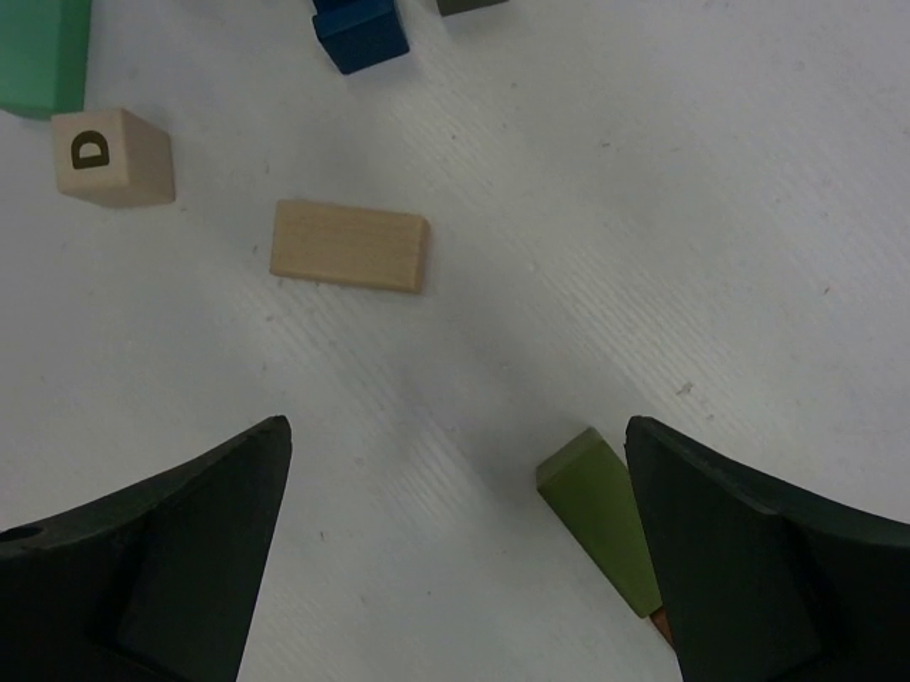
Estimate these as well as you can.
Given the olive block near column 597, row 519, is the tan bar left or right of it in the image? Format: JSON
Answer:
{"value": "left"}
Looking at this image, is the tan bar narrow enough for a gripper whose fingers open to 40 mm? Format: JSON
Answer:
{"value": true}
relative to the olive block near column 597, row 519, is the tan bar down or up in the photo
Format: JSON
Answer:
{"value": "up"}
